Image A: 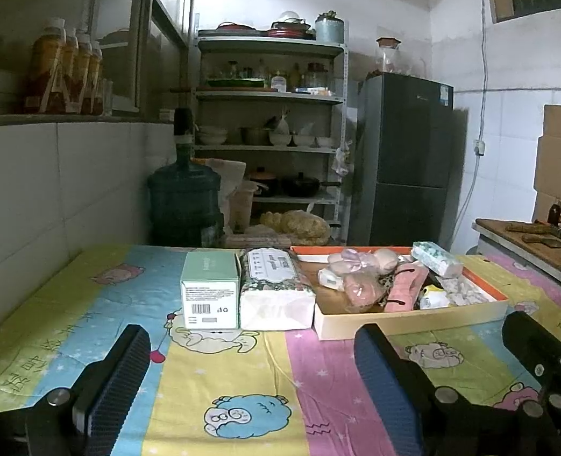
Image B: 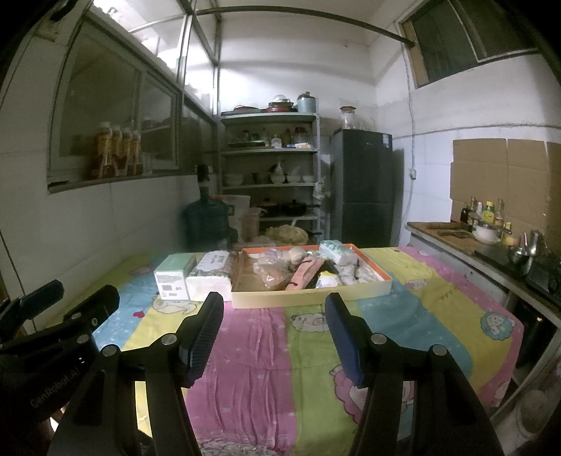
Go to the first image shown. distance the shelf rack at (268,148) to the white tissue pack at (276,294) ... 185 cm
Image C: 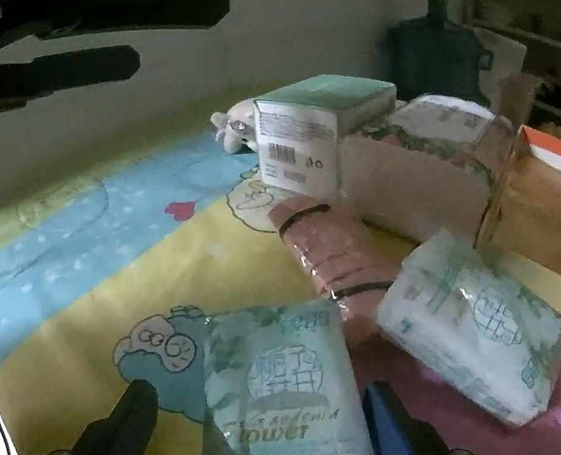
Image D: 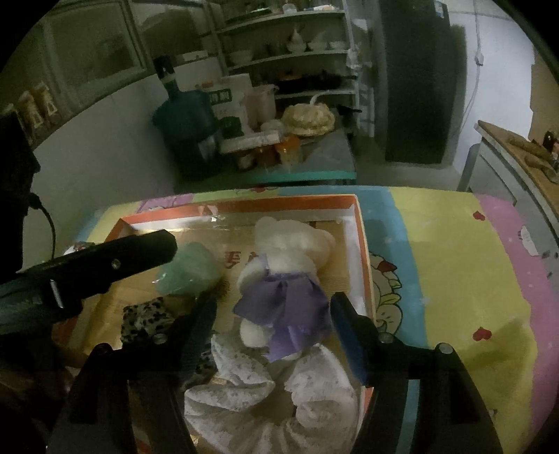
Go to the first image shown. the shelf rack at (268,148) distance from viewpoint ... 211 cm
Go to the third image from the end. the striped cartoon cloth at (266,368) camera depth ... 23 cm
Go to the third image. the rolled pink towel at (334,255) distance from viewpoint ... 17 cm
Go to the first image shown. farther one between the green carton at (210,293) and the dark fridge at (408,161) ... The dark fridge
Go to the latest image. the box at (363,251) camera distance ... 14 cm
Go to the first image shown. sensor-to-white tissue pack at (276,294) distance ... 36 cm
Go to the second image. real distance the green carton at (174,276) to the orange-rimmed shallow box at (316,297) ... 26 cm
